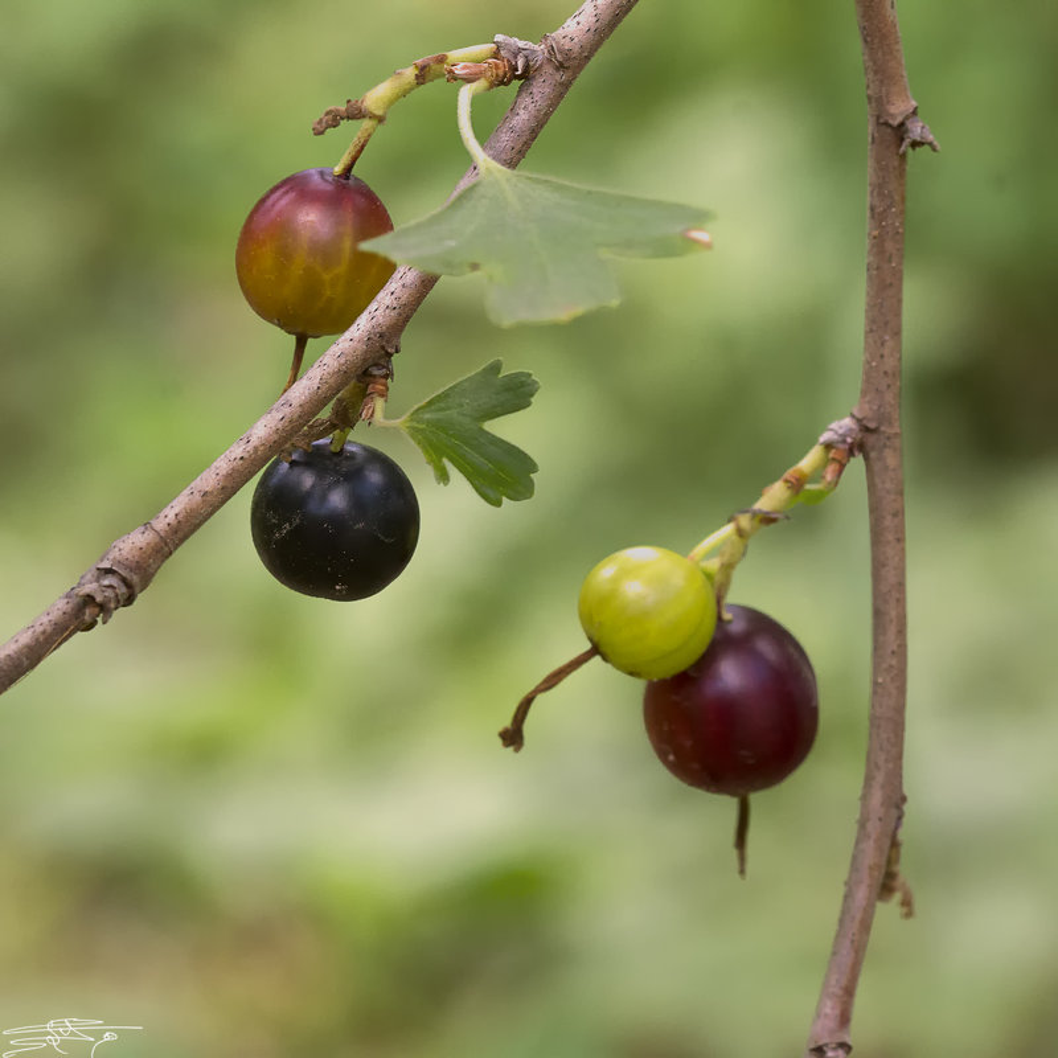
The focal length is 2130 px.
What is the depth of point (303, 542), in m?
0.113
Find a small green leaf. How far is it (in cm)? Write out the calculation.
Location: (541, 242)
Edge pixels: (364, 245), (700, 242)
Size in pixels = √((700 − 364)² + (245 − 242)²) = 336 px
True size ≈ 1.5 cm
Distance = focal length × true size ÷ size in pixels = 2130 × 1.5 ÷ 336 = 9.5 cm
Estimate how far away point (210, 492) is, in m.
0.098
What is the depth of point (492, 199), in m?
0.101
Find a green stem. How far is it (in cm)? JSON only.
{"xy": [755, 520], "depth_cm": 11.8}
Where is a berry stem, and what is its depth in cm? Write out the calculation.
Location: (392, 95)
Edge pixels: (318, 135), (495, 44)
Size in pixels = √((495 − 318)² + (135 − 44)²) = 199 px
True size ≈ 1.0 cm
Distance = focal length × true size ÷ size in pixels = 2130 × 1.0 ÷ 199 = 10.7 cm
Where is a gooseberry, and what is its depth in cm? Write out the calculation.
Location: (737, 708)
Edge pixels: (683, 779), (791, 635)
Size in pixels = √((791 − 683)² + (779 − 635)²) = 180 px
True size ≈ 1.0 cm
Distance = focal length × true size ÷ size in pixels = 2130 × 1.0 ÷ 180 = 11.8 cm
